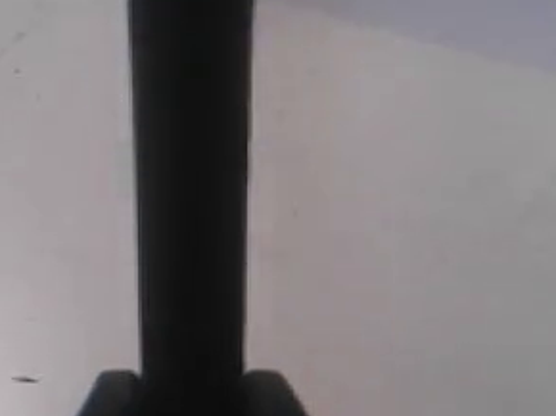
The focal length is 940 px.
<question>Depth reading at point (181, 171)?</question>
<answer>The camera is 101 millimetres from point (181, 171).</answer>
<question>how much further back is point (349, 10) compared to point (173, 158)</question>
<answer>I'd say 54 millimetres.</answer>
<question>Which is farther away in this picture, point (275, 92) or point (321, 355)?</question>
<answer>My answer is point (321, 355).</answer>
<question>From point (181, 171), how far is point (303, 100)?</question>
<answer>69 millimetres or so.</answer>
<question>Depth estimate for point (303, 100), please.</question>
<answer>Its depth is about 166 millimetres.</answer>
